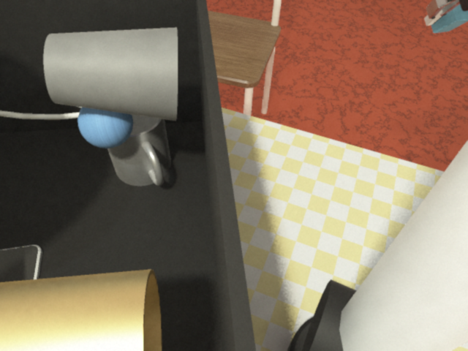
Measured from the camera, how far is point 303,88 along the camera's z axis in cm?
193.5

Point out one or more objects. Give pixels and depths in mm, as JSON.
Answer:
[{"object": "cup", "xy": [115, 71], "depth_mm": 315}]

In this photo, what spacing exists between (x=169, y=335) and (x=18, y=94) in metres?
0.381

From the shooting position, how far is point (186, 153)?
53.2 centimetres

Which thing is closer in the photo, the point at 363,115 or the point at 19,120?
the point at 19,120

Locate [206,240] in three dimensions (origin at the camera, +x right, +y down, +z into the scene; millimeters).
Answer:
(-34, 80, 443)

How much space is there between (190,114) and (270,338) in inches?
13.38

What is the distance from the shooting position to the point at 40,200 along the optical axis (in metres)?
0.474

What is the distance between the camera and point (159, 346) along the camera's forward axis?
275 mm

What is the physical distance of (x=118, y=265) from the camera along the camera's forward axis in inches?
16.53

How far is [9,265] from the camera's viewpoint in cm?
40.8

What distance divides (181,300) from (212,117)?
0.227 meters

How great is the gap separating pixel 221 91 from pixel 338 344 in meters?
1.750

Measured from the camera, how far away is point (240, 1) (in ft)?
8.321

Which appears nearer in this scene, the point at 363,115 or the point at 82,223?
the point at 82,223

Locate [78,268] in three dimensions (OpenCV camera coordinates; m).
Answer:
(-0.179, 0.106, 0.417)

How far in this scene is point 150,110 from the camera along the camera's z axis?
0.340 meters
